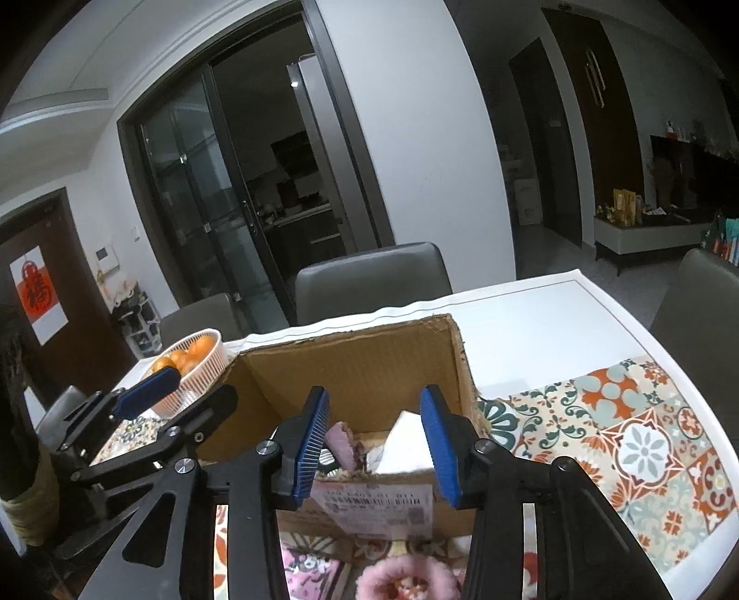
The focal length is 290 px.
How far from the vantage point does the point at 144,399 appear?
13.5 cm

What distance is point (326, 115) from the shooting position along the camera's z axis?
1.19 m

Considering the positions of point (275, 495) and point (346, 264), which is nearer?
point (275, 495)

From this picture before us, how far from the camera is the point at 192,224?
1517 millimetres

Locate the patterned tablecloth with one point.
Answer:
(647, 443)

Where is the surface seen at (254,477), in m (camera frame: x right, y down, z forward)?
(-0.032, 0.043, 0.063)

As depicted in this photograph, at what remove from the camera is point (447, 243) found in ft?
4.36

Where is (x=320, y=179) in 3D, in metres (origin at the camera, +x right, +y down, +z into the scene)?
(-0.680, -1.776, 3.299)

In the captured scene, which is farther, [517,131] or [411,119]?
[517,131]

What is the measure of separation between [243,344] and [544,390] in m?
0.65

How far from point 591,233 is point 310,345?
8.785 feet

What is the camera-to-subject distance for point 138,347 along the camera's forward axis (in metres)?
1.68

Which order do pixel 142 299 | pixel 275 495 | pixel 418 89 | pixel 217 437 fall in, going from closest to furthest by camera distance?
pixel 275 495 → pixel 217 437 → pixel 418 89 → pixel 142 299

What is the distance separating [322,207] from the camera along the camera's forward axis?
123.41 inches

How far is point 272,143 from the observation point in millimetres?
2880

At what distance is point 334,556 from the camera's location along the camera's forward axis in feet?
0.67

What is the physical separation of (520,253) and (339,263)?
2330 mm

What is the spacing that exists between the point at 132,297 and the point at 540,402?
2.38 m
